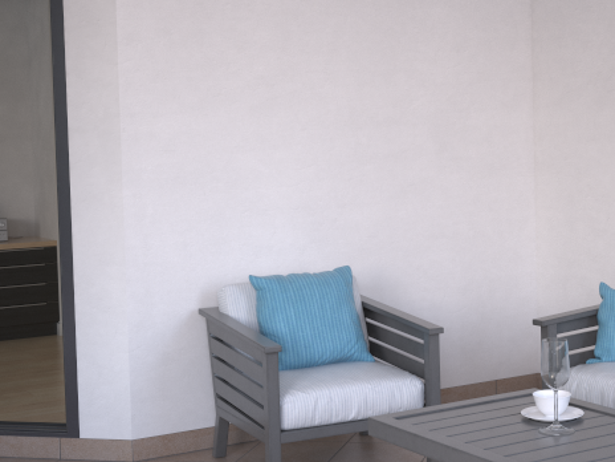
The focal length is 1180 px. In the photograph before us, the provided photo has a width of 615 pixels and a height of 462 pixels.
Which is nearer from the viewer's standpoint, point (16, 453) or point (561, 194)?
point (16, 453)

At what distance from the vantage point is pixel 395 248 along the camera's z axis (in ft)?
19.1

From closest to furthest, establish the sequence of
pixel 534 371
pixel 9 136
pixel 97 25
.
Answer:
pixel 97 25, pixel 534 371, pixel 9 136

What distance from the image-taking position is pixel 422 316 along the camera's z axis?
593 centimetres

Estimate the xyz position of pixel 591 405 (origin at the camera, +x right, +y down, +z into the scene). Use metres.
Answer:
(0.95, 0.58, 3.92)

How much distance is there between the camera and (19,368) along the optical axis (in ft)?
26.5

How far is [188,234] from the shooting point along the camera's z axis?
530 centimetres

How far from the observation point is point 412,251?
19.3 ft

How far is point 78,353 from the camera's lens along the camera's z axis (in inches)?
207

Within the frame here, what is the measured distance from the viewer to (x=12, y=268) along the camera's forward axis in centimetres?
922

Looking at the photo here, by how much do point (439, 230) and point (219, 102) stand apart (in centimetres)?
136

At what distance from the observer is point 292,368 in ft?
16.5

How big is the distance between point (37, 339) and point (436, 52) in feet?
15.4

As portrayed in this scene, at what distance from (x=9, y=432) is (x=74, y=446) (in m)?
0.32

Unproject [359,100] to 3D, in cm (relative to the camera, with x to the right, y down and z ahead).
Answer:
(26, -63, 569)

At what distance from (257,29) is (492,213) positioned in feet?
5.31

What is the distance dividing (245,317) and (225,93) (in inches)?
40.3

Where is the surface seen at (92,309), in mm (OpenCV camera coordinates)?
(-940, 343, 5229)

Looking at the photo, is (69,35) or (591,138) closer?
(69,35)

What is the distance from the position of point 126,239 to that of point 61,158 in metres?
0.46

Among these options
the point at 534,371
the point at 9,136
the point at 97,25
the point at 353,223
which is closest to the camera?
the point at 97,25

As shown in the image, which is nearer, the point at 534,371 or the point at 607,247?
the point at 607,247

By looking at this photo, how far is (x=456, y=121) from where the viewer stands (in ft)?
19.6
